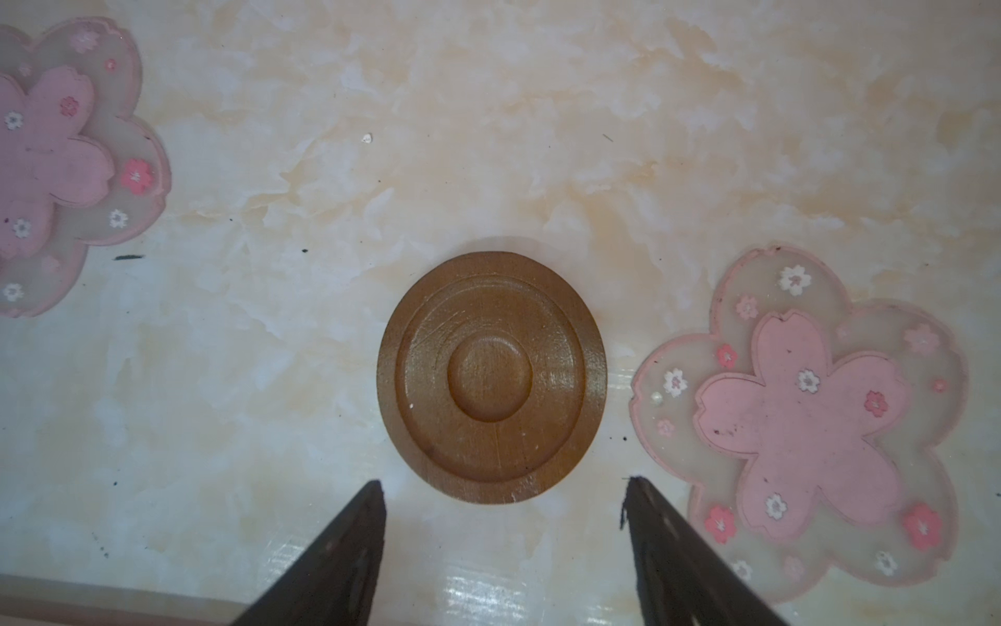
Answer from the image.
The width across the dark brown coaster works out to 4.3 inches.
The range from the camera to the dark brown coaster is 6.6 inches.
